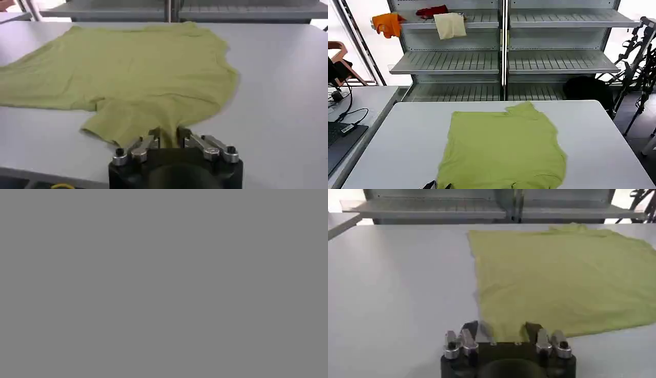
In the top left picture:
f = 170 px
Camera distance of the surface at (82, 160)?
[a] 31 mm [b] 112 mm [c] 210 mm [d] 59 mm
c
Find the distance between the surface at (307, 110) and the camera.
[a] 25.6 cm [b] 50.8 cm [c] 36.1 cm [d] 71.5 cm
a
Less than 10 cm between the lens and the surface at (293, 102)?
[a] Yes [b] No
b
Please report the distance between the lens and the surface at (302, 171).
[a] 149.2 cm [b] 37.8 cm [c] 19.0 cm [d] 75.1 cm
c
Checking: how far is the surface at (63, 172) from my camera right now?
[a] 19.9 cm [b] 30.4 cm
a
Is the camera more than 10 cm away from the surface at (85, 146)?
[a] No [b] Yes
b
